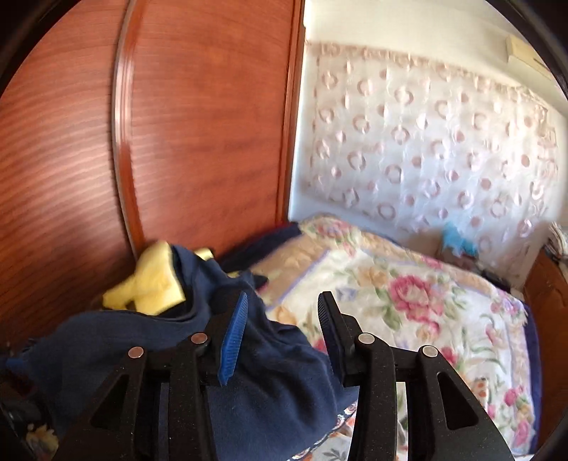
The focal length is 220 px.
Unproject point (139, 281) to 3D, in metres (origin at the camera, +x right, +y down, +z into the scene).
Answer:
(-0.361, 0.091, 0.489)

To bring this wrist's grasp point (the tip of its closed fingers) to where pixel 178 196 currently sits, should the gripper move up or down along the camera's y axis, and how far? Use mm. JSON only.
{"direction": "up", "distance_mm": 205}

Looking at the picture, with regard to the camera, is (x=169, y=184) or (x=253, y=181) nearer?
(x=169, y=184)

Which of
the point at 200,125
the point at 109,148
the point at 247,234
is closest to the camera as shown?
the point at 109,148

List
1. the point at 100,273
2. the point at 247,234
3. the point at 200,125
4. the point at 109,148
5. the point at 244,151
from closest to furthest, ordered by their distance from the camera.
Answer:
the point at 109,148, the point at 100,273, the point at 200,125, the point at 244,151, the point at 247,234

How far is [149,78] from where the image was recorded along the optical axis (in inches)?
16.10

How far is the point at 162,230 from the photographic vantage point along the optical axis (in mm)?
681

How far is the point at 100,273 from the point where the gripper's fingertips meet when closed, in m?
0.68

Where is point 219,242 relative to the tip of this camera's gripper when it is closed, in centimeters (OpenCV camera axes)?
(-26.9, -5.3, 84.0)

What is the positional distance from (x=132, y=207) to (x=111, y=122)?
0.870 feet

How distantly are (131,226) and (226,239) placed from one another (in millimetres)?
477

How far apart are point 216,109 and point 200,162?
20.5cm

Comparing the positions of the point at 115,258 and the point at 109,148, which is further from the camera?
the point at 115,258

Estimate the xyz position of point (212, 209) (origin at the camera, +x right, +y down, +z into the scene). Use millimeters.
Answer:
(-269, -147, 858)

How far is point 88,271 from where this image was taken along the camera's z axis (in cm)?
48.5

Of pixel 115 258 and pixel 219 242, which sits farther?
pixel 219 242

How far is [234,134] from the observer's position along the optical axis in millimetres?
796

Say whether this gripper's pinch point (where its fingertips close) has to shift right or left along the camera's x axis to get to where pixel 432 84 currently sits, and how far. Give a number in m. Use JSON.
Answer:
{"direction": "right", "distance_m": 0.904}

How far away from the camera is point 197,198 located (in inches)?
30.26

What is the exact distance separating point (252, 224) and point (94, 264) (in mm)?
781

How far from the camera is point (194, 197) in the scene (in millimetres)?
757

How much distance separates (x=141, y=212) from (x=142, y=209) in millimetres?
10

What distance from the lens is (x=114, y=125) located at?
1.301 feet

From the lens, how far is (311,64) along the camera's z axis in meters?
1.11

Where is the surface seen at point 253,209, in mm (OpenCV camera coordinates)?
(-131, -178, 1092)

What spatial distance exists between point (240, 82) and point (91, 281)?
2.876 ft

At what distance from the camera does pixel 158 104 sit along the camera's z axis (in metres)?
0.48
